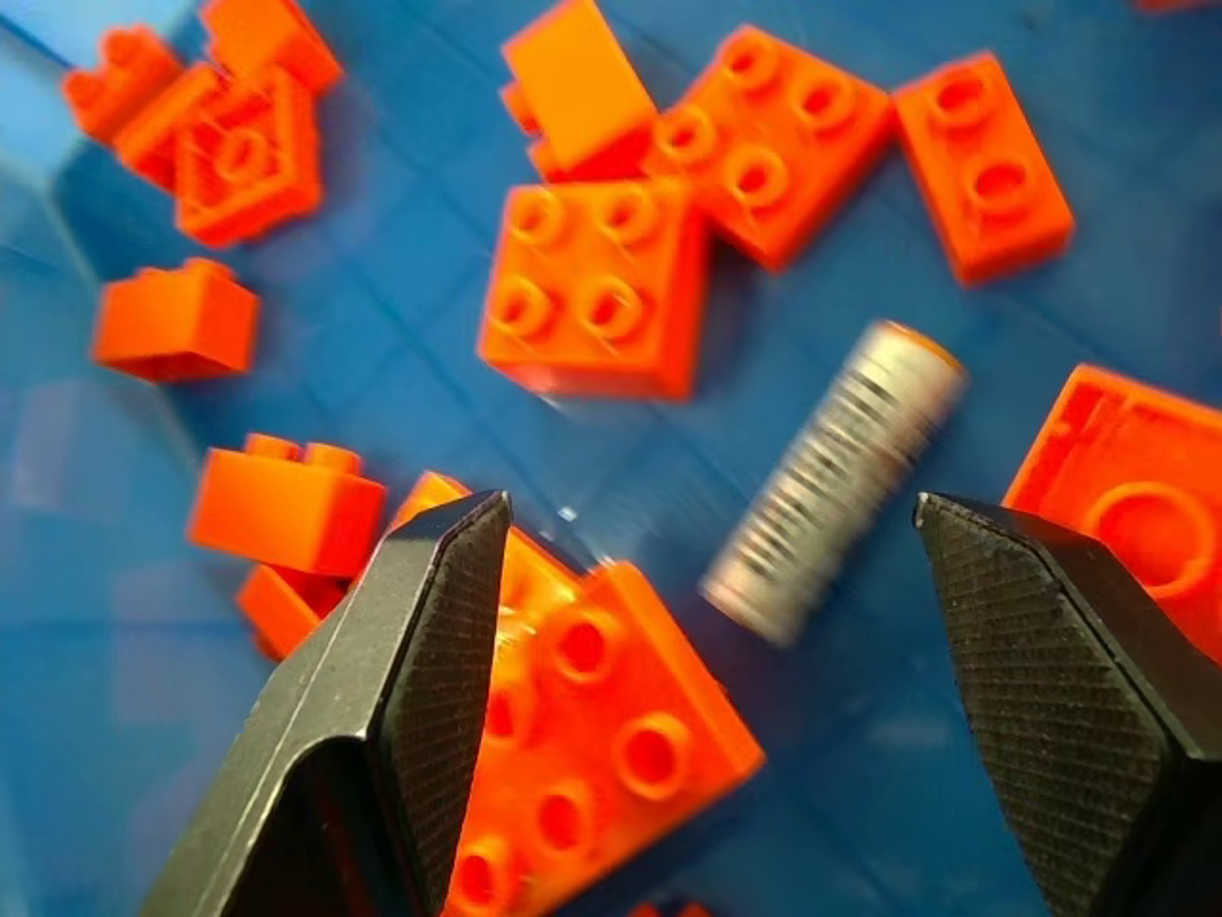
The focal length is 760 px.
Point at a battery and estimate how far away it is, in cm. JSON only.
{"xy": [898, 386], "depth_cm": 11.1}
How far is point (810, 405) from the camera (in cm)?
12.4
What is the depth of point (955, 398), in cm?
11.7
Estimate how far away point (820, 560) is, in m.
0.11
